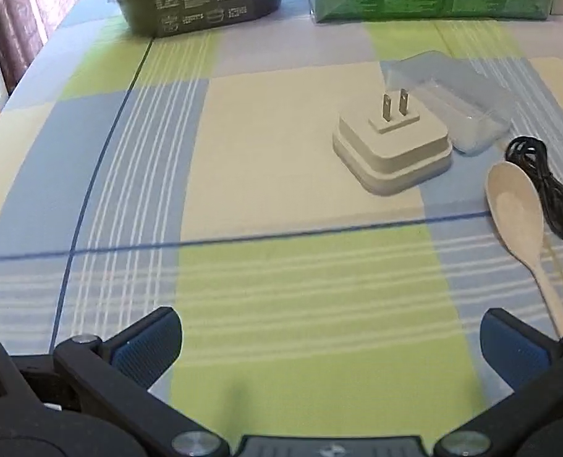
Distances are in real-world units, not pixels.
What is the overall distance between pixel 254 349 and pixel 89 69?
1.047 feet

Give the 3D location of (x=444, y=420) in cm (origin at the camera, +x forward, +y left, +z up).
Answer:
(17.9, -6.9, -8.5)

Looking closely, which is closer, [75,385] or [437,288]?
[75,385]

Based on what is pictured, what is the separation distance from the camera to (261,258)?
24.6cm

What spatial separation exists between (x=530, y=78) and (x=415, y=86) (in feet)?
0.36

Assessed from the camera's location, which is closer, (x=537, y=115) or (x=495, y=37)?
(x=537, y=115)

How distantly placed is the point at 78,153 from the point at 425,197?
24.4 centimetres

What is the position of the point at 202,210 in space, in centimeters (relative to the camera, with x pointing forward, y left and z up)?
(27.1, 4.7, 1.0)

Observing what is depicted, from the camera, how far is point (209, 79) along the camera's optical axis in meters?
0.36

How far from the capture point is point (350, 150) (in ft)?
0.89

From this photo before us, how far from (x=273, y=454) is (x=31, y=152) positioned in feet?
1.11

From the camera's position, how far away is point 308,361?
20.6 centimetres

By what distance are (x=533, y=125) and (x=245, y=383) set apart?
26.4 centimetres

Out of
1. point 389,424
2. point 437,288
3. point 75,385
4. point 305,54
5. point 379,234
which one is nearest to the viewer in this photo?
point 75,385

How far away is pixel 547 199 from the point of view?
241 mm

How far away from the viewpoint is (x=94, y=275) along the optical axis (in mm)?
247

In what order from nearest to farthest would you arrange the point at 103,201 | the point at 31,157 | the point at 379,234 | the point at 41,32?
the point at 379,234 → the point at 103,201 → the point at 31,157 → the point at 41,32

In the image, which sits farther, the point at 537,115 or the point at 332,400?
the point at 537,115

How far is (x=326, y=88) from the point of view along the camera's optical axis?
1.107ft

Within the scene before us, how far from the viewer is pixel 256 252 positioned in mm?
248

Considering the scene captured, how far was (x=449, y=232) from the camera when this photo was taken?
0.802 feet

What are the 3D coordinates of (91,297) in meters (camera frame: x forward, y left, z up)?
(0.237, 0.105, -0.039)

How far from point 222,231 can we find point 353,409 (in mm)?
123
